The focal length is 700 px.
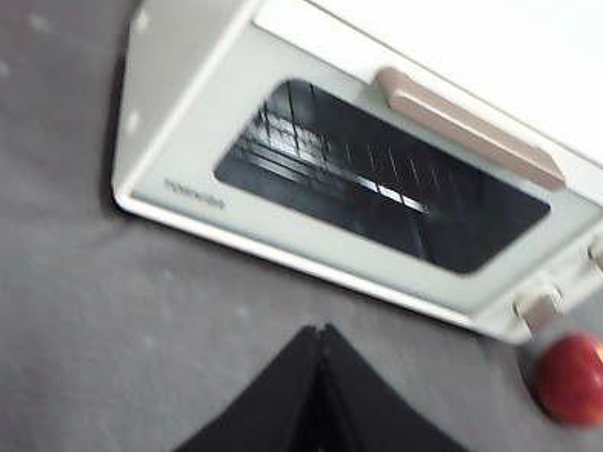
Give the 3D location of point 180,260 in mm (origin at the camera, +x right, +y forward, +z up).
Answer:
(-78, 456, -22)

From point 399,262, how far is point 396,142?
4.32 inches

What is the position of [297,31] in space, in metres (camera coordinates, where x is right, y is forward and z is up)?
(-0.002, 0.339, 0.095)

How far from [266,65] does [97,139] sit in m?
0.177

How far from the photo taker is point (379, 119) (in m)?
0.390

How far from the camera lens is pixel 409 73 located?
0.361m

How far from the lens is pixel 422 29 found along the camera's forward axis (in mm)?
375

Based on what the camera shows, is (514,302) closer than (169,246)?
No

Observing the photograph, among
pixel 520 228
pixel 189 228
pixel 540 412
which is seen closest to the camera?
pixel 189 228

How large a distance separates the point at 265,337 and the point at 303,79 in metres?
0.178

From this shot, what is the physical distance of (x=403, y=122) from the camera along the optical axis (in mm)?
392

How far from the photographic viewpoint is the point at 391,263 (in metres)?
0.489

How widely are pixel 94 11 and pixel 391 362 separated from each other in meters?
0.368

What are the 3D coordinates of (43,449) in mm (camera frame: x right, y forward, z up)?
(-119, 329, -103)

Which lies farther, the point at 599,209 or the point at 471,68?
the point at 599,209

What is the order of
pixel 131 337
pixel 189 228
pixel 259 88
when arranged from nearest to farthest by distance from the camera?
pixel 259 88 → pixel 131 337 → pixel 189 228

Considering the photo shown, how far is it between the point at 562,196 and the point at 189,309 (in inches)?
9.78

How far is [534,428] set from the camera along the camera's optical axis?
22.39 inches

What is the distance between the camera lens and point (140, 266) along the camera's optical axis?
432mm

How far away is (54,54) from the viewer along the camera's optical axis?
511 mm

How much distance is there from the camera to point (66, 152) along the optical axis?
457 mm

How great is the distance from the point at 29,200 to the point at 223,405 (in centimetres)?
16.5

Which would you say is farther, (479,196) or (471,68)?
(479,196)
